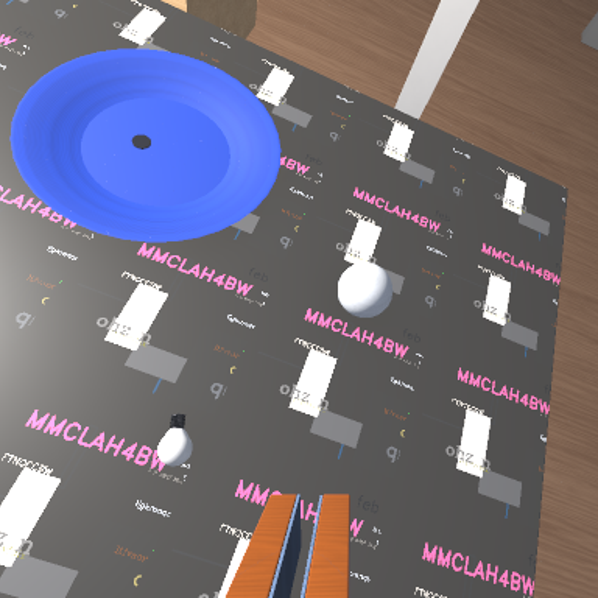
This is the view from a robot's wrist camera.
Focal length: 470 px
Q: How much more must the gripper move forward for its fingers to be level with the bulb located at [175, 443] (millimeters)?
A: 223 millimeters
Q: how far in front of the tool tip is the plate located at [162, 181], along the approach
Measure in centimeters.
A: 37.7 centimeters
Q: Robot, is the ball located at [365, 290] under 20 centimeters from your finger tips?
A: Nope
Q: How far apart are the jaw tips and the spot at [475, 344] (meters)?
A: 0.410 meters
